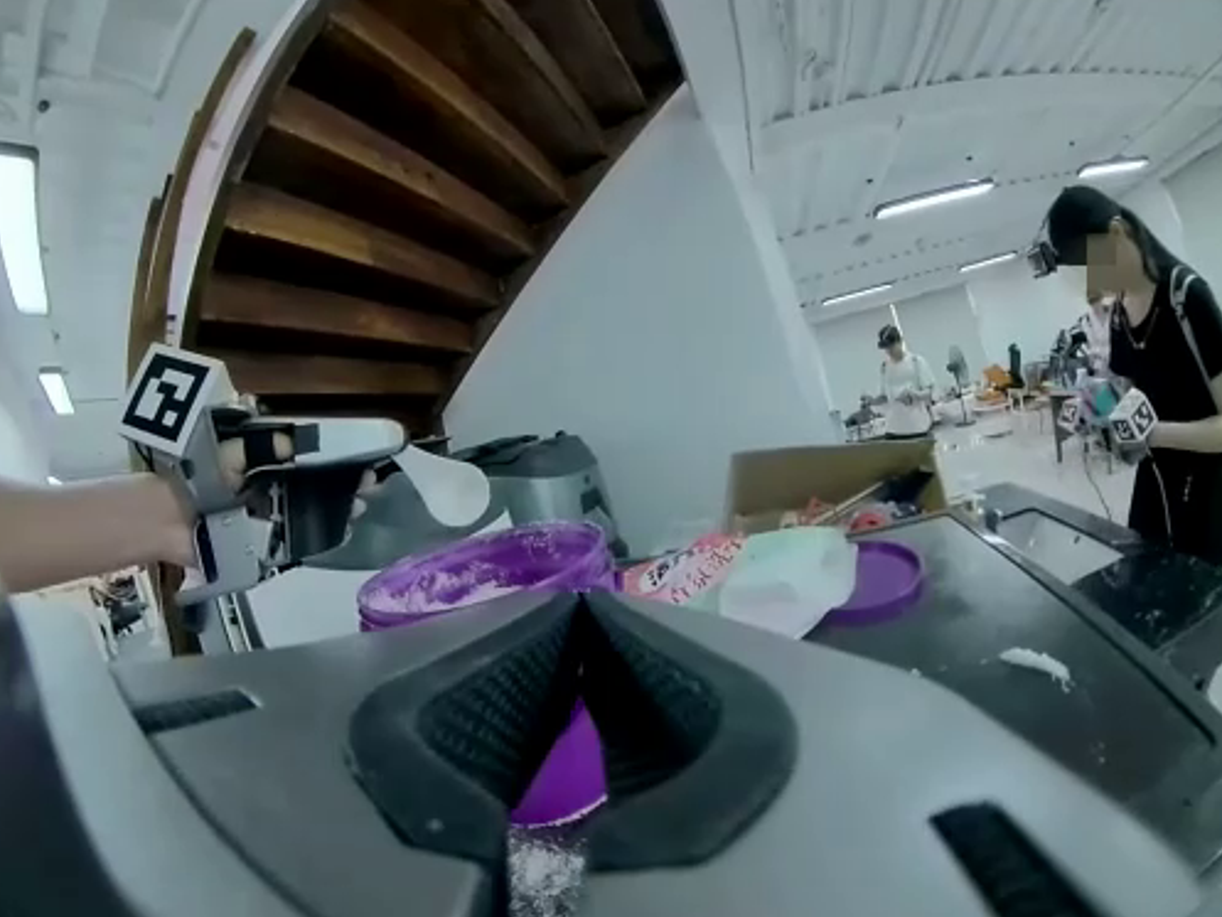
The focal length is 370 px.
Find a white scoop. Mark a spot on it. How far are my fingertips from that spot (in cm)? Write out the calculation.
Where the fingertips would meet: at (571, 584), depth ~ 10.7 cm
White scoop: at (451, 485), depth ~ 25.8 cm
Forward = object depth - fingertip depth = 25.8 - 10.7 = 15.1 cm
Right of the fingertips ~ -9.8 cm
Down from the fingertips ~ 0.3 cm
Straight-line distance = sqrt(forward**2 + right**2 + down**2) = sqrt(15.1**2 + (-9.8)**2 + 0.3**2) = 18.0 cm
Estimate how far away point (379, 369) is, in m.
1.539
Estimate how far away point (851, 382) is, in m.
4.017
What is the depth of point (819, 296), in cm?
381.6
